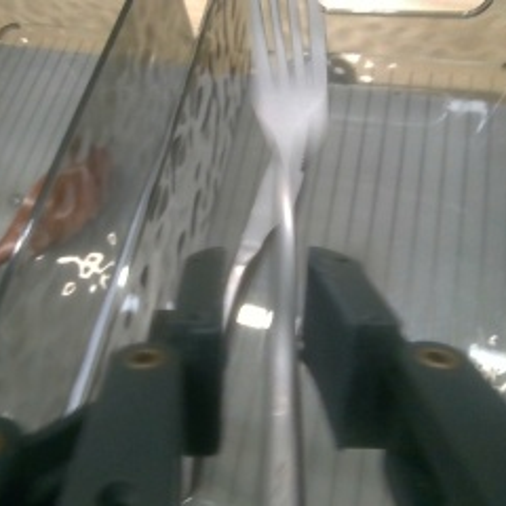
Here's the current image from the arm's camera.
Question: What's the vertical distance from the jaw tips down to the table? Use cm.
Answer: about 10.7 cm

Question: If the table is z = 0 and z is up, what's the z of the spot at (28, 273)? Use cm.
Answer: about 6.5 cm

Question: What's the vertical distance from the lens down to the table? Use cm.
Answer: about 21.5 cm

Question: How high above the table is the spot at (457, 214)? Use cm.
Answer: about 0.0 cm

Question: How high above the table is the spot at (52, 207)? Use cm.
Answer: about 6.6 cm

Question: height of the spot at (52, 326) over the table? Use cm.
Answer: about 3.7 cm

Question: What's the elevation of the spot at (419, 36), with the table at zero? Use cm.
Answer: about 1.6 cm

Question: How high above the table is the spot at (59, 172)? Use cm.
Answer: about 7.1 cm

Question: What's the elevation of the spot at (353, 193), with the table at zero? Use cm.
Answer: about 0.0 cm

